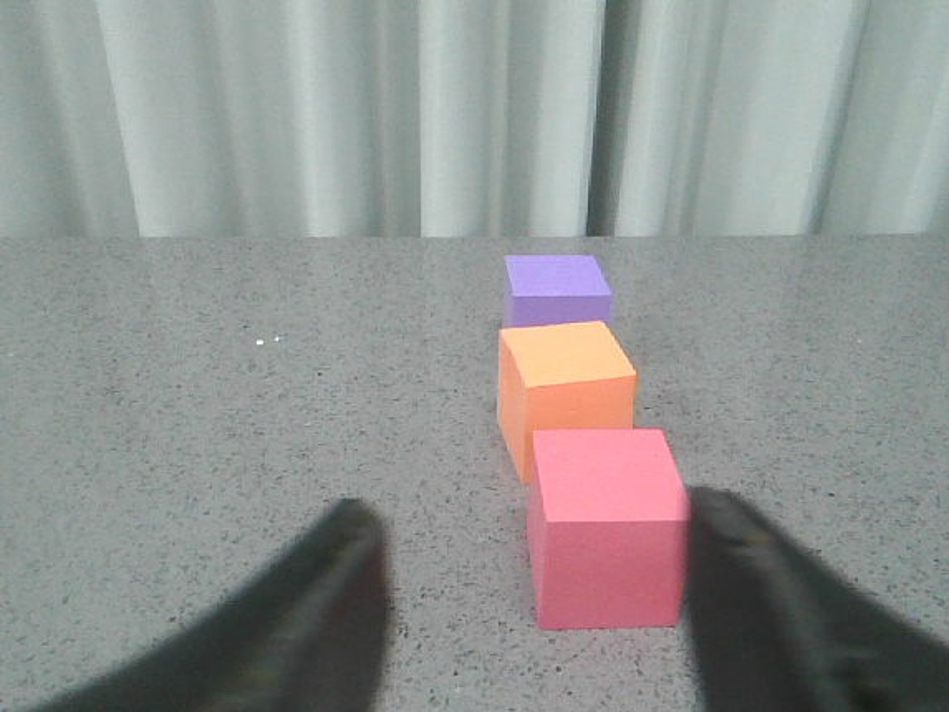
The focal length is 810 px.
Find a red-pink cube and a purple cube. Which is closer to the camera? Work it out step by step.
Red-pink cube: at (608, 497), depth ≈ 32.7 cm
Purple cube: at (550, 288), depth ≈ 49.4 cm
Compare the depths: 32.7 < 49.4
Answer: red-pink cube
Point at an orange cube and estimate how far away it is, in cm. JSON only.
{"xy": [568, 376], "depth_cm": 40.4}
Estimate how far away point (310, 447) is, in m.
0.444
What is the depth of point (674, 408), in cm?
49.4
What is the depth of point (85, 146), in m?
0.666
